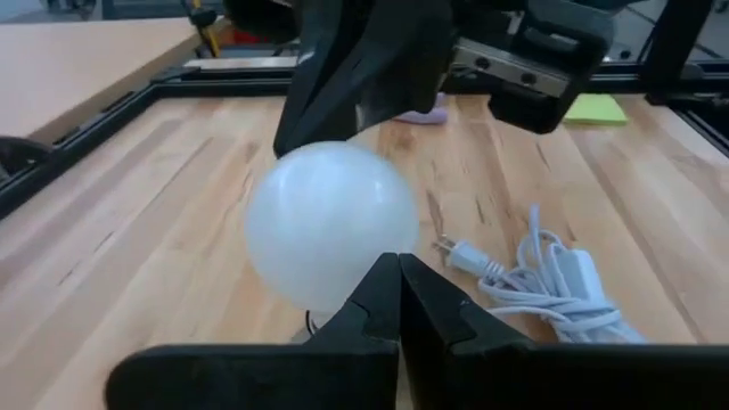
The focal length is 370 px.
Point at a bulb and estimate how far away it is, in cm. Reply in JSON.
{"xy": [330, 214], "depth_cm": 11.7}
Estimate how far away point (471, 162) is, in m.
0.39
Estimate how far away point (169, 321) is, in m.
0.26
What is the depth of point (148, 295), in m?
0.28
